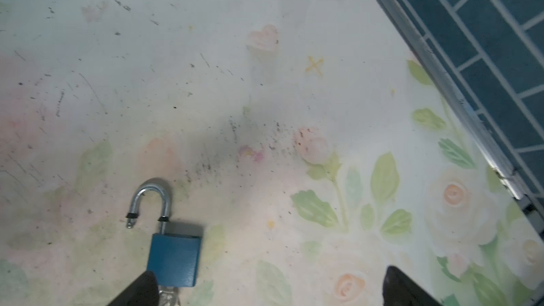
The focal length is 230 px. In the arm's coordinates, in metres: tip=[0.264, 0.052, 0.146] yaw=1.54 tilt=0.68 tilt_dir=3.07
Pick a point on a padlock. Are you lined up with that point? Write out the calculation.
Padlock: at (174, 252)
Where the gripper would land if it went straight down: (261, 235)
Offset right in the image ≈ -0.080 m
Offset up in the image ≈ -0.011 m
Image right, in the arm's axes = (cos(yaw), sin(yaw)) = (cos(1.54), sin(1.54)) = (0.031, 1.000)
Image up, in the arm's axes = (-sin(yaw), cos(yaw)) = (-1.000, 0.031)
Move = offset right × image right + offset up × image up = -0.080 × (0.031, 1.000) + (-0.011) × (-1.000, 0.031) = (0.009, -0.080) m
New position = tip + move = (0.264, 0.052) + (0.009, -0.080) = (0.273, -0.028) m
Length of the move = √(0.009² + (-0.080)²) = 0.081 m
Lined up (within 0.02 m)? 0.081 ≥ 0.02, so no
